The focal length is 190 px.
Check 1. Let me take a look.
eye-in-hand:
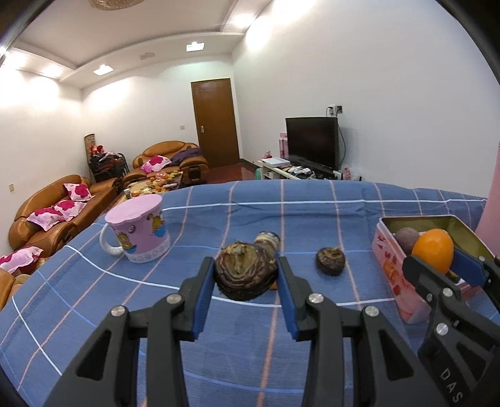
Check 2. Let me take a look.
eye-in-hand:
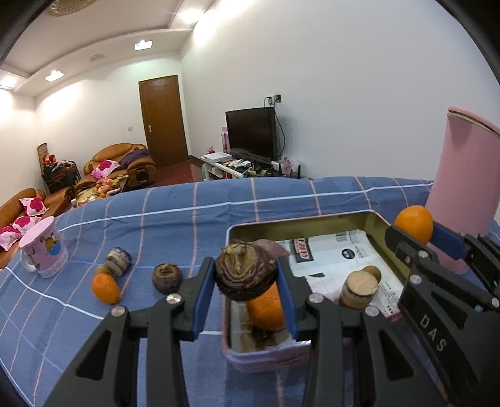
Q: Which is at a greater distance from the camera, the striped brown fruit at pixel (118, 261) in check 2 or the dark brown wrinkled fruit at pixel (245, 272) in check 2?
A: the striped brown fruit
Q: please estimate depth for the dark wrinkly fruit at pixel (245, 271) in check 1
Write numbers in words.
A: ten centimetres
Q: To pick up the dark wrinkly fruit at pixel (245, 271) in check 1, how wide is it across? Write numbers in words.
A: three centimetres
